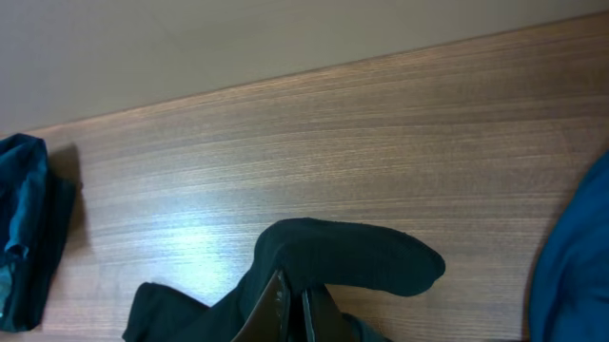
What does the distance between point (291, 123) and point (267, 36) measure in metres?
0.13

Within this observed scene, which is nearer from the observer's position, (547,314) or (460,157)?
(547,314)

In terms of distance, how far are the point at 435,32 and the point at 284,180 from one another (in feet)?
0.94

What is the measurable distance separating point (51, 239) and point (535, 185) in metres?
0.71

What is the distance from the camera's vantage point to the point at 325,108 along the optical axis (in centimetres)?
45.5

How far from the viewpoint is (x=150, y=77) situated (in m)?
0.48

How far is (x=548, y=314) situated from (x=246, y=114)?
44.7 cm

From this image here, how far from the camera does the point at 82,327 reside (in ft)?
1.53

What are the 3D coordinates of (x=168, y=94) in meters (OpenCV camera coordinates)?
(-0.229, -0.131, 0.531)

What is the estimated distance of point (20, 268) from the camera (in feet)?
1.59

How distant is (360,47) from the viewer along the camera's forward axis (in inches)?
17.12

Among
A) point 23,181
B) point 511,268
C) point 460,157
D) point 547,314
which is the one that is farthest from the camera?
point 23,181

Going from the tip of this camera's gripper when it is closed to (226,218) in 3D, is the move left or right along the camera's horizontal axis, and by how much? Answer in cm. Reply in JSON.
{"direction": "left", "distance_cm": 10.8}

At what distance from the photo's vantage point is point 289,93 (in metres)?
0.48

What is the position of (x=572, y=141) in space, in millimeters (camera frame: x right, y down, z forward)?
(311, -34, 351)

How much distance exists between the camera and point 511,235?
1.117ft

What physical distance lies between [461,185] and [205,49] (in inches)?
14.97

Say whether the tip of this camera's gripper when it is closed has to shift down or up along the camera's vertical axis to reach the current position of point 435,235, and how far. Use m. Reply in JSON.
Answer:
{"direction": "down", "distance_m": 0.042}

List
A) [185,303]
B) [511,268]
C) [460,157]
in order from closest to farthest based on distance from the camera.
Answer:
1. [511,268]
2. [460,157]
3. [185,303]

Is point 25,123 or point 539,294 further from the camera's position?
point 25,123

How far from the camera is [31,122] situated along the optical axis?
24.07 inches

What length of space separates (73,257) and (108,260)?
0.08 metres

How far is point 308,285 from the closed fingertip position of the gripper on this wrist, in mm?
17

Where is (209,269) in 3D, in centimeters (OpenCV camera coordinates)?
(-12.9, 14.0, 43.3)

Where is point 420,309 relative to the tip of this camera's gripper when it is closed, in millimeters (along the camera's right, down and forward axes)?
(134, 122, 250)

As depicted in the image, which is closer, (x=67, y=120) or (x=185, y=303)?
(x=185, y=303)

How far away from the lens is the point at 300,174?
43.6cm
